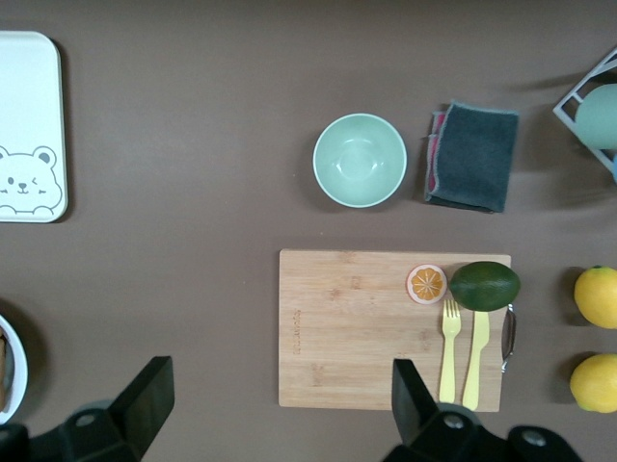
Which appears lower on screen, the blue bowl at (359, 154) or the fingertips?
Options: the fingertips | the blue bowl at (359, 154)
the fingertips
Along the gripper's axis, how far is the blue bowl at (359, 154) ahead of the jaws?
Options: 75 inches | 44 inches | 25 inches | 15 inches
15 inches
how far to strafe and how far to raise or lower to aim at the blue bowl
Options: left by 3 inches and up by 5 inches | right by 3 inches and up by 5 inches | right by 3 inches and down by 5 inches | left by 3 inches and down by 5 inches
right by 3 inches and up by 5 inches
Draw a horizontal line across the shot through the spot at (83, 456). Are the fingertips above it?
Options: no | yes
yes
